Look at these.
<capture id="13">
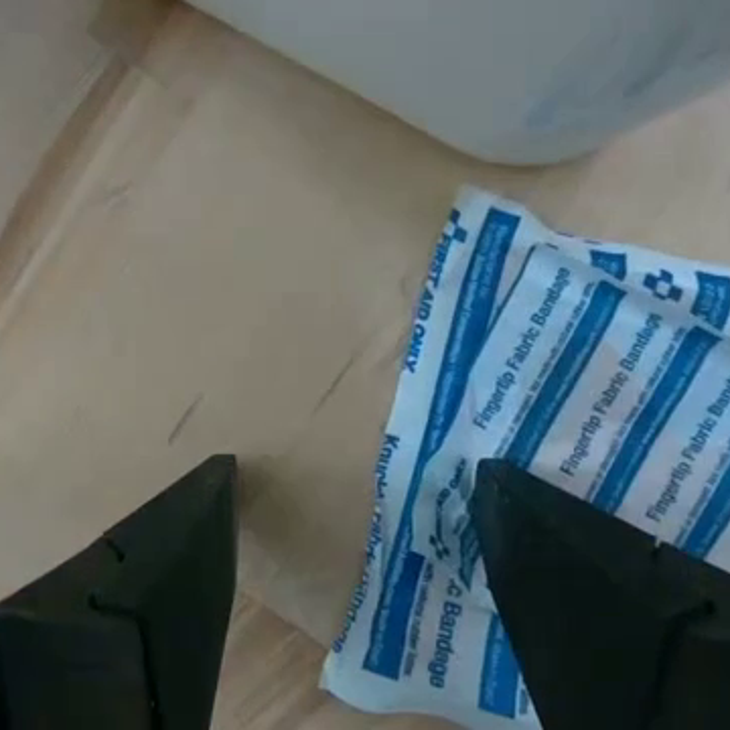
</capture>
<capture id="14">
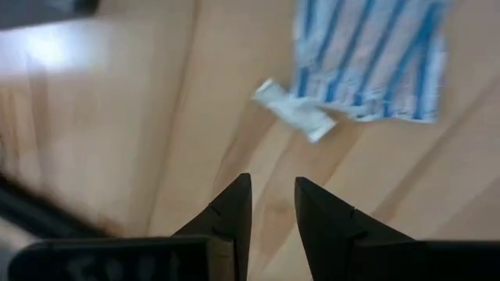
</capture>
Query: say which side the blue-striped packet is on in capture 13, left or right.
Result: Right.
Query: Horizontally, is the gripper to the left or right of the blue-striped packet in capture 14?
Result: Left.
